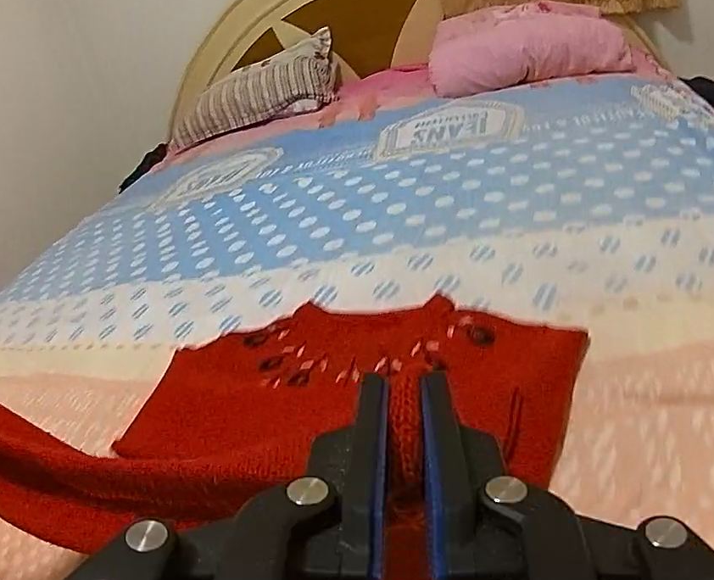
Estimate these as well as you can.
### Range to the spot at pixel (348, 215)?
31.0 in

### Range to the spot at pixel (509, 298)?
19.4 in

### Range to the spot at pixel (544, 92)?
42.6 in

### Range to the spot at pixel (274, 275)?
26.9 in

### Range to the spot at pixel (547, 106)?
39.0 in

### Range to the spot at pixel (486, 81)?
47.3 in

